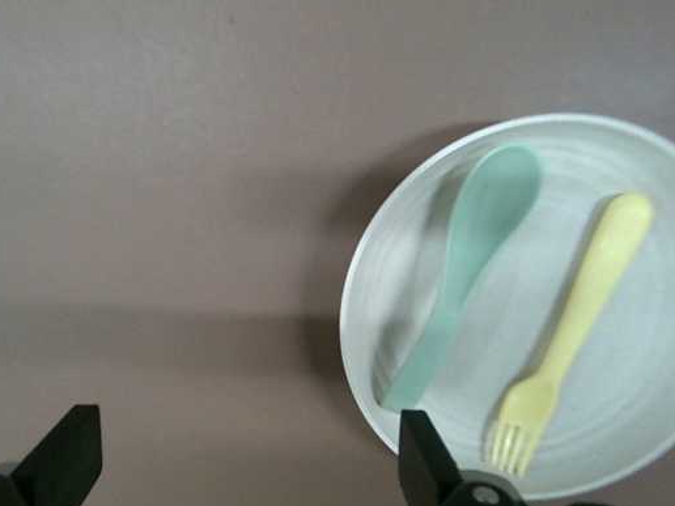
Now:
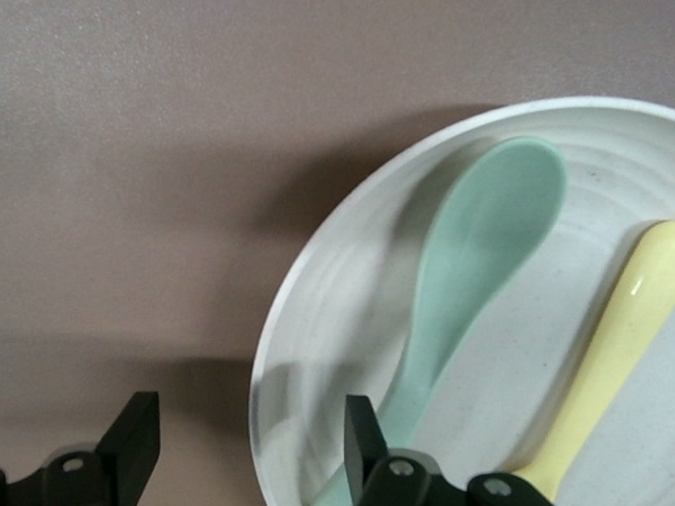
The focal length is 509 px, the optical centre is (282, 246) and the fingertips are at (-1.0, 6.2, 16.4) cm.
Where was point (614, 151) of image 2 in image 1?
[580, 147]
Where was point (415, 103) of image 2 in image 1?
[440, 123]
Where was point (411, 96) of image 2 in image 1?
[438, 118]
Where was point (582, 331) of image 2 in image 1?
[569, 274]
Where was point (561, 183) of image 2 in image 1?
[542, 172]
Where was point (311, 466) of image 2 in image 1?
[380, 374]
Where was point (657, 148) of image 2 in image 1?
[610, 144]
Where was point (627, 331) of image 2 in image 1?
[601, 273]
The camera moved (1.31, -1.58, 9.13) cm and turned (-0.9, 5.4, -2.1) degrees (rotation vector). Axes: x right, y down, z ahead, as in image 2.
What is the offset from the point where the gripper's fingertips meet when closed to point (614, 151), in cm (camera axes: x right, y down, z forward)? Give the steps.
In image 1: (580, 147)
Lens distortion: small
With the camera's turn undone = (580, 147) rotated by (0.9, -5.4, 2.1) degrees = (523, 153)
Disparity in x = 523 - 614 = -91 px
Pixels from centre = 523 - 282 = 241 px
Depth = (focal length * move right - pixels from centre * move ahead) / disparity = (509 * 1.31 - 241 * 9.13) / (-91) = (666.79 - 2200.33) / (-91) = -1533.54 / (-91) = 16.9 cm
Right of the camera ~ 11.2 cm
Down from the camera ~ -3.2 cm
From the fingertips = (right, down, depth) - fingertips = (11.2, -3.2, 16.9) - (-1.0, 6.2, 16.4) = (12.2, -9.4, 0.5) cm
If I closed now, would that point be between the fingertips? no
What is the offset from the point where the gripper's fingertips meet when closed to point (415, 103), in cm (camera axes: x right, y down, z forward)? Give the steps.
In image 1: (440, 123)
Lens distortion: small
With the camera's turn undone = (440, 123) rotated by (0.9, -5.4, 2.1) degrees = (394, 123)
Disparity in x = 394 - 415 = -21 px
Pixels from centre = 394 - 282 = 112 px
Depth = (focal length * move right - pixels from centre * move ahead) / disparity = (509 * 1.31 - 112 * 9.13) / (-21) = (666.79 - 1022.56) / (-21) = -355.77 / (-21) = 16.9 cm
Right of the camera = (x - centre x) * depth / focal length = (415 - 282) * 16.9 / 509 = 4.4 cm
Down from the camera = (y - centre y) * depth / focal length = (103 - 246) * 16.9 / 509 = -4.7 cm
From the fingertips = (right, down, depth) - fingertips = (4.4, -4.7, 16.9) - (-1.0, 6.2, 16.4) = (5.4, -10.9, 0.5) cm
If I closed now, would that point be between the fingertips? no
